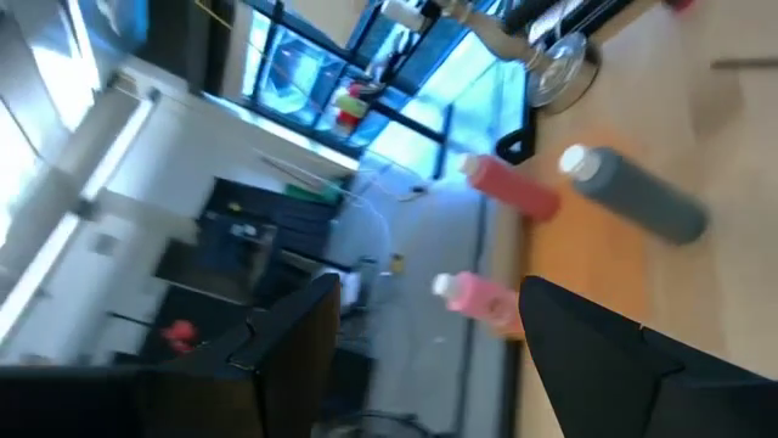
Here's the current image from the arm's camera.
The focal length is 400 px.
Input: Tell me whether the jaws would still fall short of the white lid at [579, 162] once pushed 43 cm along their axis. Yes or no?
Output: no
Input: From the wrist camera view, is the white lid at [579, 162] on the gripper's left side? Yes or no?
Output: no
